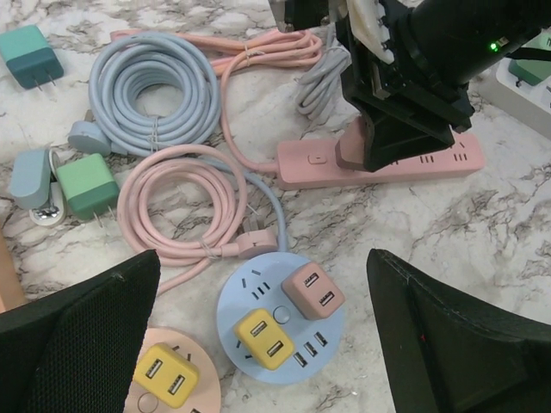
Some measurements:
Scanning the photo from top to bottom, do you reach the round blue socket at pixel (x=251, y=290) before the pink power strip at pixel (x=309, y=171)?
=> no
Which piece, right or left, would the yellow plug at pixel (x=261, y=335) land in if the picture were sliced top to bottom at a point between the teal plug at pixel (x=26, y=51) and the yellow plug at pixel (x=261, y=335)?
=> right
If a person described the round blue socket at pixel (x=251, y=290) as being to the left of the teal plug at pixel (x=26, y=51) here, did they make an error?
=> yes
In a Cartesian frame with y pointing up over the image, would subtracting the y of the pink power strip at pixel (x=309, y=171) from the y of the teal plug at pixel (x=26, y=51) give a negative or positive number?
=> positive
